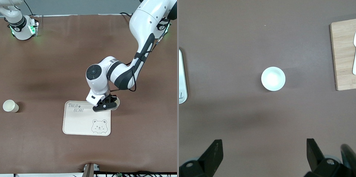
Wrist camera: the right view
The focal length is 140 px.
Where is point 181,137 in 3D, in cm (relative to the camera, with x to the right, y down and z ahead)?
(-34.9, 19.9, 59.0)

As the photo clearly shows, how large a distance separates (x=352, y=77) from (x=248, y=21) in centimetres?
42.5

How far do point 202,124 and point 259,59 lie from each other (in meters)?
0.342

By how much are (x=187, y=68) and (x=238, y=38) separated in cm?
23.2

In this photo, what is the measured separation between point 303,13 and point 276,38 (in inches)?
5.10

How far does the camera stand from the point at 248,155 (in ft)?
1.861

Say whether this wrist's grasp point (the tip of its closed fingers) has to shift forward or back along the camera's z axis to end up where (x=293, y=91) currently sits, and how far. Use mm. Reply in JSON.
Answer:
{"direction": "forward", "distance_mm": 364}

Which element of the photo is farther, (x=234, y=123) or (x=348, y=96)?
(x=234, y=123)

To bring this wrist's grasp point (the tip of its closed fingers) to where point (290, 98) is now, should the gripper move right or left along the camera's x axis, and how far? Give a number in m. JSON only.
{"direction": "right", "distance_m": 0.088}

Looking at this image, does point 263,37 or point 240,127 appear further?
point 240,127

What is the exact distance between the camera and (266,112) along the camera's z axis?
0.545 meters

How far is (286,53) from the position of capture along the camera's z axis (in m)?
0.518

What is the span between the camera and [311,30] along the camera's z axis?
1.646 ft

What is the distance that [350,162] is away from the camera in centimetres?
10.2

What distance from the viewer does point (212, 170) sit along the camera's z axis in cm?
12.6

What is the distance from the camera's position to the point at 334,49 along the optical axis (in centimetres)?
48.7

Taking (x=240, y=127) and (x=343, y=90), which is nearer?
(x=343, y=90)

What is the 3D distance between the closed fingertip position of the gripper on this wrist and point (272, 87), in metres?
0.313

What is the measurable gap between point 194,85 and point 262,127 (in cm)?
30.9

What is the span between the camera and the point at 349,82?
1.613 ft

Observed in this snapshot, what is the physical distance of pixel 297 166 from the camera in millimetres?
551

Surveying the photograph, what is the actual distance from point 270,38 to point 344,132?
44.6 cm

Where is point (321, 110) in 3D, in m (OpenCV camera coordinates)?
(0.201, 0.083, 0.523)

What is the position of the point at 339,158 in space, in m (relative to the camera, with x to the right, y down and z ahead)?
(0.279, 0.271, 0.532)

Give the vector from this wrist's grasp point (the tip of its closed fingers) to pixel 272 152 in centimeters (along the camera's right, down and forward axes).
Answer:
(2.2, 19.2, 39.3)
